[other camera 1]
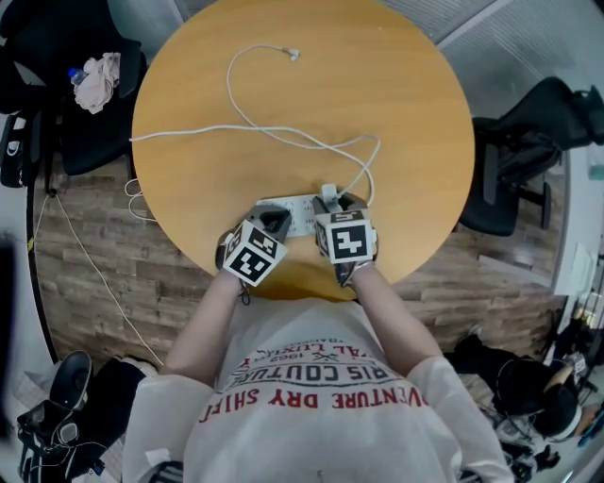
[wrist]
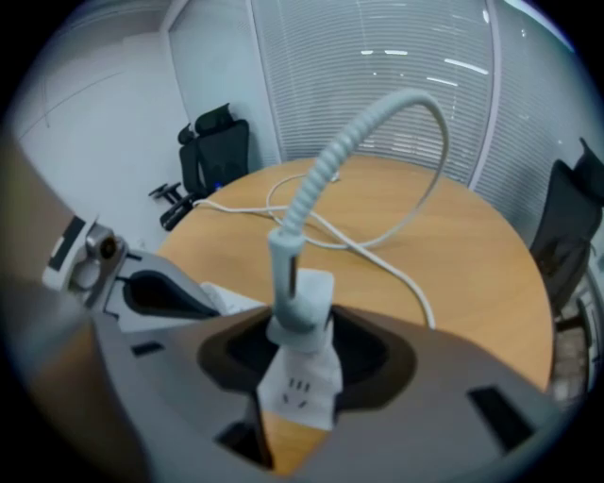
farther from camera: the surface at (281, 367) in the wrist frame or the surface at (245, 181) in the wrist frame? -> the surface at (245, 181) in the wrist frame
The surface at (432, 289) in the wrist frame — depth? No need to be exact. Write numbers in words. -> fourteen centimetres
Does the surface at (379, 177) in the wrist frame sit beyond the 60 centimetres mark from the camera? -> no
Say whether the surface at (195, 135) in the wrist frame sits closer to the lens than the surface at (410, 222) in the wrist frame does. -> no
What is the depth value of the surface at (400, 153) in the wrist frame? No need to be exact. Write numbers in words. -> fifty-two centimetres
